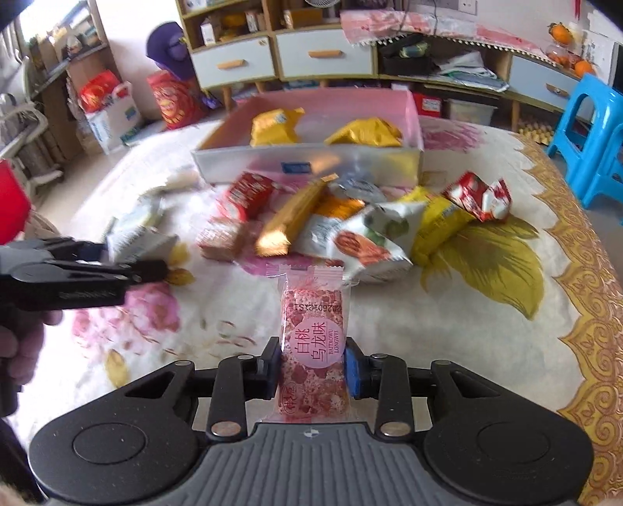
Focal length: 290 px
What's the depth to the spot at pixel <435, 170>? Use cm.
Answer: approximately 29.2 centimeters
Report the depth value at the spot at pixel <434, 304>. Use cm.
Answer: approximately 19.6 centimeters
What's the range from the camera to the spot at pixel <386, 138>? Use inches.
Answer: approximately 9.8 inches
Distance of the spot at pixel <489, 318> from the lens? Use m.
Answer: approximately 0.182 meters
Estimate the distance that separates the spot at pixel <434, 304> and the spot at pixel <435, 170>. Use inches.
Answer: approximately 7.0 inches
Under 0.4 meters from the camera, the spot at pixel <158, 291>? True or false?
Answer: true
